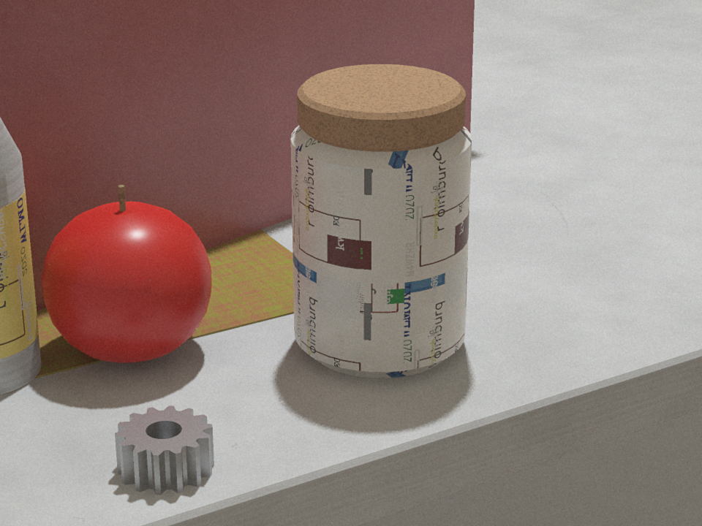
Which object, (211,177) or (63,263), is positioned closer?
(63,263)

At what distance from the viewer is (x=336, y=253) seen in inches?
22.99

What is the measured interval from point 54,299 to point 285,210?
0.181 meters

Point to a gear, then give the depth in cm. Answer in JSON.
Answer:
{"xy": [164, 449], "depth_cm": 52.9}

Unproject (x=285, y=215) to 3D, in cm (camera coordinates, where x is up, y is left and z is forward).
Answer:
(2.3, 3.2, 75.1)

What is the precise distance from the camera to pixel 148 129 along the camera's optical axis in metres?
0.674

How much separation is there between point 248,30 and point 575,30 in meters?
0.418

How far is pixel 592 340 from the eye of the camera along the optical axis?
63.8 centimetres

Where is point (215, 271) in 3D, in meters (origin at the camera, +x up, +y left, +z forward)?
(-0.004, 0.061, 0.698)

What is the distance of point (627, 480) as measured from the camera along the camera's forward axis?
2.043 meters

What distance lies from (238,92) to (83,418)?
0.192 m

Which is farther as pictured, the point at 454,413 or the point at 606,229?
the point at 606,229

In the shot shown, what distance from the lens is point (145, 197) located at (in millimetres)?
685

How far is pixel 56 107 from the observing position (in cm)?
63.7

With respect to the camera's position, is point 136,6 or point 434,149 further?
point 136,6

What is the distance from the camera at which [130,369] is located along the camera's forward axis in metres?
0.615

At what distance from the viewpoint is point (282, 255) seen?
71.4 centimetres

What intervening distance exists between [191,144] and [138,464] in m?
0.206
